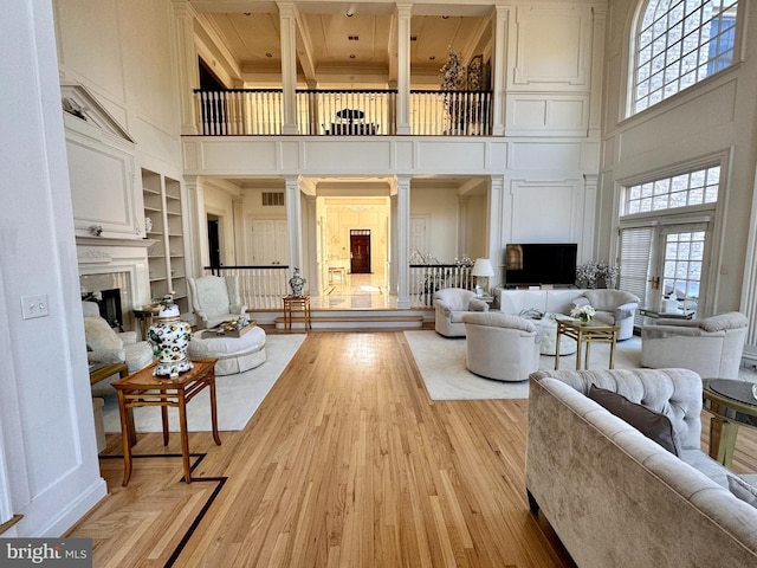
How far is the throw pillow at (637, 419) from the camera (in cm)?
136.5
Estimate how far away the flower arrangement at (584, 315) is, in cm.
363.7
